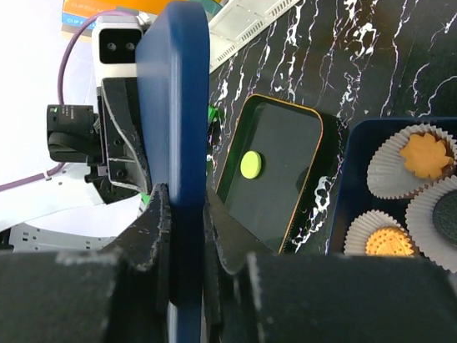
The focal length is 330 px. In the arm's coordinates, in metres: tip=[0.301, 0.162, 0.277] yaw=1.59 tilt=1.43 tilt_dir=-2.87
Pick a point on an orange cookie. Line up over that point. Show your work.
Orange cookie: pixel (426, 157)
Spot straight below the gripper: right of the image
Error right in the image ~ -0.003 m
Error up in the image ~ 0.064 m
Image right, in the arm's axes = (cos(yaw), sin(yaw)) = (cos(1.59), sin(1.59)) = (-0.019, 1.000)
Image up, in the arm's axes = (-sin(yaw), cos(yaw)) = (-1.000, -0.019)
Move = error right * image right + error up * image up = -0.003 * (-0.019, 1.000) + 0.064 * (-1.000, -0.019) = (-0.064, -0.004) m
Goal = tip + move = (0.301, 0.162) + (-0.064, -0.004) = (0.237, 0.158) m
Distance to move = sqrt((-0.064)**2 + (-0.004)**2) = 0.064 m
Already lined up (within 0.02 m)? 0.064 >= 0.02, so no
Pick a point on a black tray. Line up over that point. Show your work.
Black tray: pixel (283, 130)
Spot straight below the gripper: right of the image
Error right in the image ~ -0.183 m
Error up in the image ~ 0.173 m
Image right, in the arm's axes = (cos(yaw), sin(yaw)) = (cos(1.59), sin(1.59)) = (-0.019, 1.000)
Image up, in the arm's axes = (-sin(yaw), cos(yaw)) = (-1.000, -0.019)
Move = error right * image right + error up * image up = -0.183 * (-0.019, 1.000) + 0.173 * (-1.000, -0.019) = (-0.170, -0.186) m
Goal = tip + move = (0.301, 0.162) + (-0.170, -0.186) = (0.131, -0.024) m
Distance to move = sqrt((-0.170)**2 + (-0.186)**2) = 0.252 m
Already lined up (within 0.02 m)? 0.252 >= 0.02, so no
